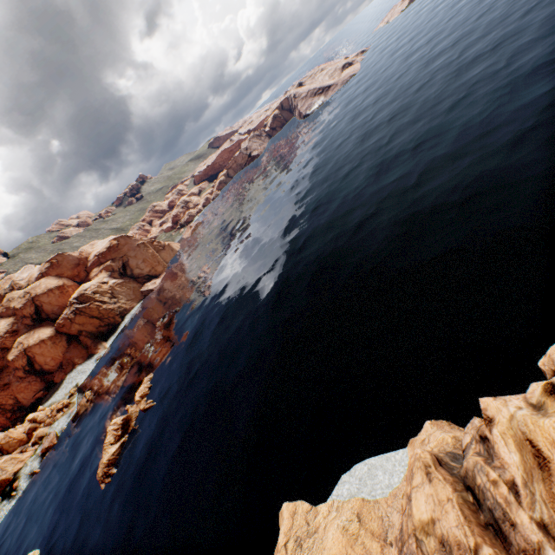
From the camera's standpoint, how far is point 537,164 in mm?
28625

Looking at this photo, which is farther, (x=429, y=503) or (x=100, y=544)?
(x=100, y=544)

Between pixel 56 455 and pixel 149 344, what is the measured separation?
26.8 m

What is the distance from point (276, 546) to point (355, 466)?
24.6 feet

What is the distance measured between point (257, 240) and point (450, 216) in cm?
4047

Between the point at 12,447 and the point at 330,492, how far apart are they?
7796cm

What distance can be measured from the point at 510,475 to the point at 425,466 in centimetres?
355

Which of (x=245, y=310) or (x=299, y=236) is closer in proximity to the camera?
(x=245, y=310)

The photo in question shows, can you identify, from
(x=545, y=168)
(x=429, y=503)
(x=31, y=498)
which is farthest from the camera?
(x=31, y=498)

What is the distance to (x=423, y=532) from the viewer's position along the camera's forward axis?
30.5ft

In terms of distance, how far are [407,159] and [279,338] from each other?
3567 centimetres

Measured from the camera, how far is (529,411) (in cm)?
820

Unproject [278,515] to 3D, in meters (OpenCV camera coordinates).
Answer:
(0.10, 18.99, 22.14)

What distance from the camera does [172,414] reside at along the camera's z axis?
132 feet

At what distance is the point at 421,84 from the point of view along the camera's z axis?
63.5 metres

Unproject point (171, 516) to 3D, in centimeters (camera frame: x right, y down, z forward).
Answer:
(-1098, 2468, 2867)

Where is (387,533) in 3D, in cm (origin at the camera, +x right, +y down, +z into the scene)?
(612, 1430, 1548)

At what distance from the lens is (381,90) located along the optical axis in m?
79.4

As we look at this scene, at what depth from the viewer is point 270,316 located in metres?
40.9

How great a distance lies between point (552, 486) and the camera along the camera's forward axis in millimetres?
6371

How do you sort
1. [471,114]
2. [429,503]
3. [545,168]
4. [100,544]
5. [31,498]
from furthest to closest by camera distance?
[31,498] → [471,114] → [100,544] → [545,168] → [429,503]

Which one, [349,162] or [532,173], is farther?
[349,162]

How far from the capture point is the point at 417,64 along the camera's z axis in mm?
74500
